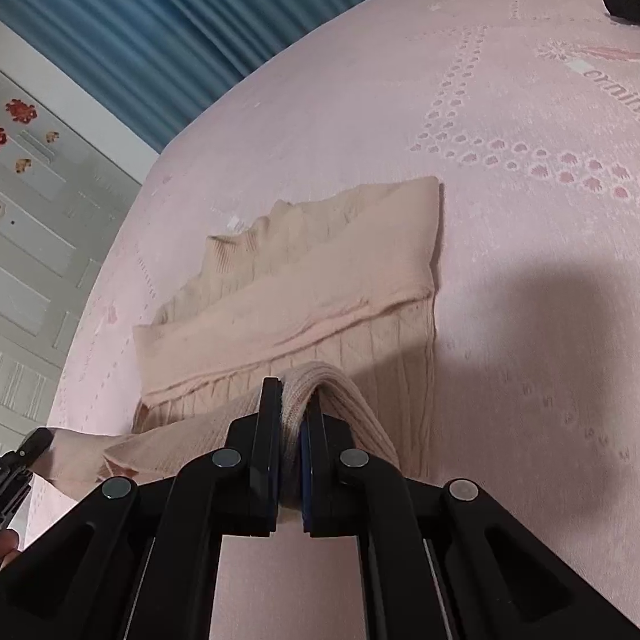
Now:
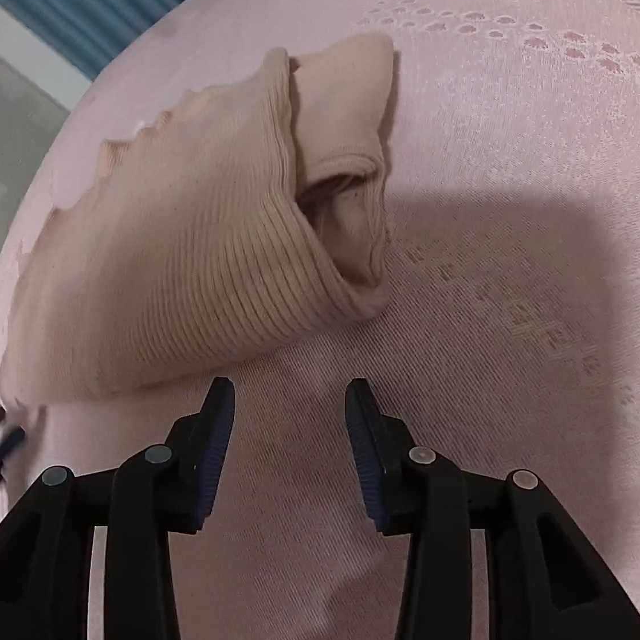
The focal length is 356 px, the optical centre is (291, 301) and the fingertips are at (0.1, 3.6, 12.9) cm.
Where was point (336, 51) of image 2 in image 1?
[399, 194]
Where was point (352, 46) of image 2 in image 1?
[411, 194]
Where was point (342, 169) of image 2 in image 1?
[407, 297]
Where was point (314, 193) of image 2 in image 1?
[387, 309]
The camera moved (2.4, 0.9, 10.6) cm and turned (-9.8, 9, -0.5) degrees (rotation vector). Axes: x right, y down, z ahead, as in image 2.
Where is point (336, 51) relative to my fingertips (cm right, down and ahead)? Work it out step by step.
Match in image 1: (399, 194)
Lens distortion: too large to triangulate
Estimated depth ≈ 17.8 cm
Right of the camera ≈ 2.7 cm
Down from the camera ≈ -15.4 cm
From the fingertips = (right, down, depth) − fingertips = (2.7, -15.4, 17.8) − (0.1, 3.6, 12.9) = (2.6, -19.0, 4.9) cm
Would the fingertips close on that exact spot? no
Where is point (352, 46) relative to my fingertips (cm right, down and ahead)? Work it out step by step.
Match in image 1: (411, 194)
Lens distortion: too large to triangulate
Estimated depth ≈ 17.3 cm
Right of the camera ≈ 3.7 cm
Down from the camera ≈ -15.5 cm
From the fingertips = (right, down, depth) − fingertips = (3.7, -15.5, 17.3) − (0.1, 3.6, 12.9) = (3.6, -19.1, 4.4) cm
Would the fingertips close on that exact spot? no
